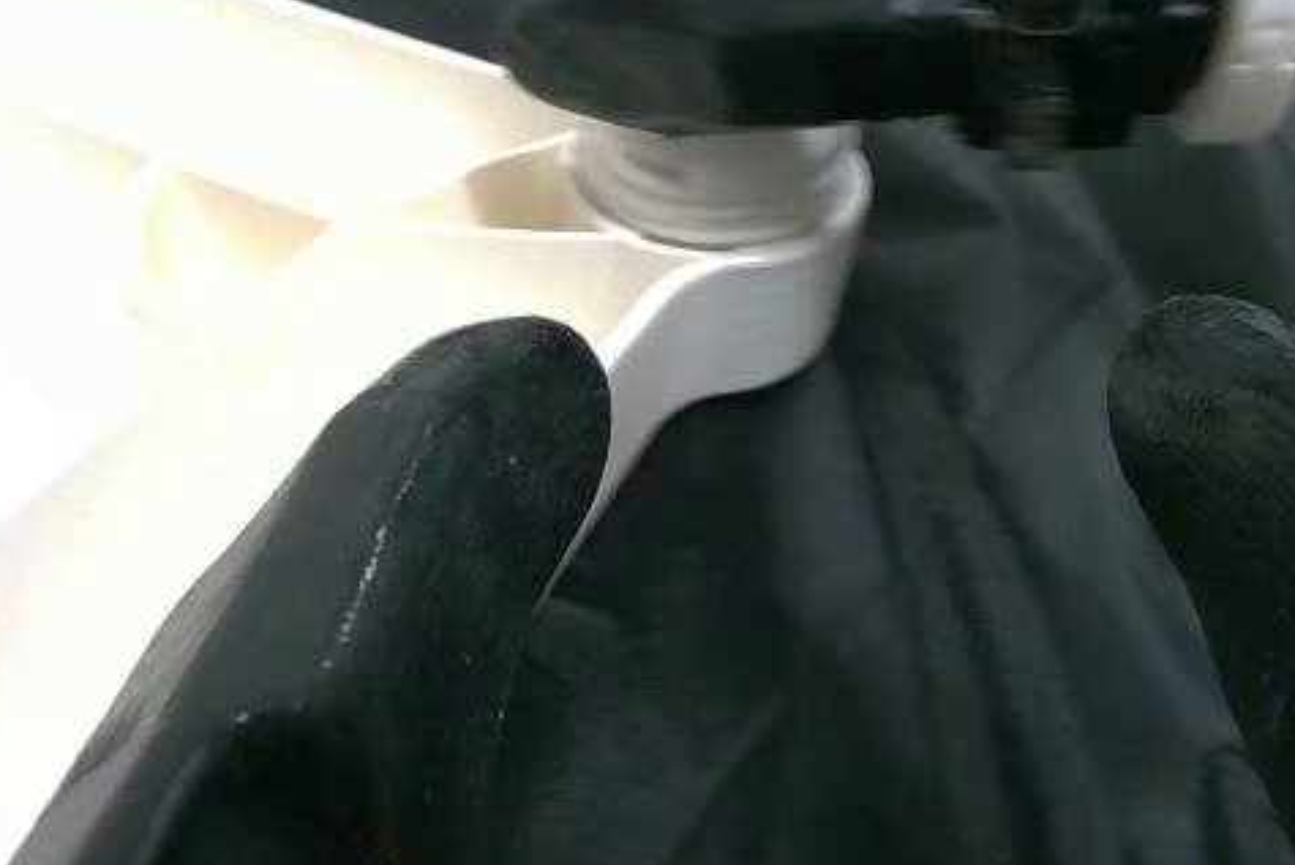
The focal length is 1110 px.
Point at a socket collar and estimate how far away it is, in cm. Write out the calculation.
Pixel: (707, 214)
Endpoints: (570, 184), (862, 190)
Size in the image = √((862 − 570)² + (190 − 184)²) = 292 px
Real size ≈ 5.3 cm
Distance = focal length × real size / size in the image = 1110 × 5.3 / 292 = 20.1 cm
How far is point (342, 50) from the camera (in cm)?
21.9
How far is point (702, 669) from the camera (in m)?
0.167
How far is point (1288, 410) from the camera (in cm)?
7.4
